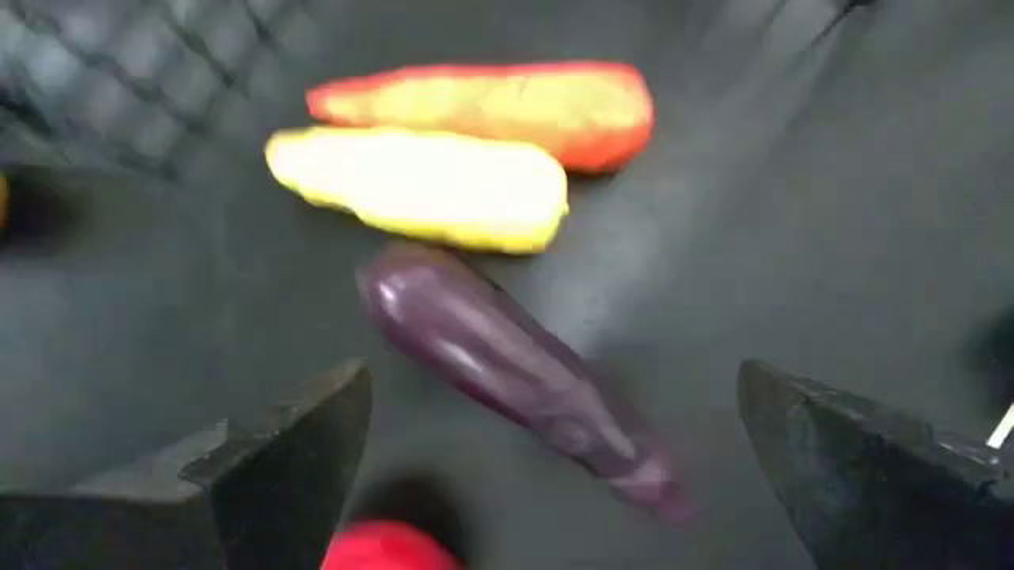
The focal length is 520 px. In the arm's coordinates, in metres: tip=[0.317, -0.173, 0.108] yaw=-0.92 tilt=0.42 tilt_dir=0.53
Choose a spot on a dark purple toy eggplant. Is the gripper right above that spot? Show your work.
Dark purple toy eggplant: pixel (515, 372)
Going straight down, the gripper lands at: (529, 357)
Offset right in the image ≈ -0.005 m
Offset up in the image ≈ -0.005 m
Image right, in the arm's axes = (cos(yaw), sin(yaw)) = (cos(-0.92), sin(-0.92)) = (0.606, -0.796)
Image up, in the arm's axes = (-sin(yaw), cos(yaw)) = (0.796, 0.606)
Move = offset right · image right + offset up · image up = -0.005 · (0.606, -0.796) + (-0.005) · (0.796, 0.606) = (-0.007, 0.001) m
Goal = tip + move = (0.317, -0.173) + (-0.007, 0.001) = (0.310, -0.172) m
Length of the move = √((-0.007)² + 0.001²) = 0.007 m
Lined up (within 0.02 m)? 0.007 < 0.02, so yes
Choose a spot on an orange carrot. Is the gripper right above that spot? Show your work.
Orange carrot: pixel (493, 108)
Going straight down, the gripper lands at: (529, 357)
Offset right in the image ≈ -0.014 m
Offset up in the image ≈ 0.096 m
Image right, in the arm's axes = (cos(yaw), sin(yaw)) = (cos(-0.92), sin(-0.92)) = (0.606, -0.796)
Image up, in the arm's axes = (-sin(yaw), cos(yaw)) = (0.796, 0.606)
Move = offset right · image right + offset up · image up = -0.014 · (0.606, -0.796) + 0.096 · (0.796, 0.606) = (0.068, 0.069) m
Goal = tip + move = (0.317, -0.173) + (0.068, 0.069) = (0.385, -0.104) m
Length of the move = √(0.068² + 0.069²) = 0.097 m
Lined up (within 0.02 m)? 0.097 ≥ 0.02, so no
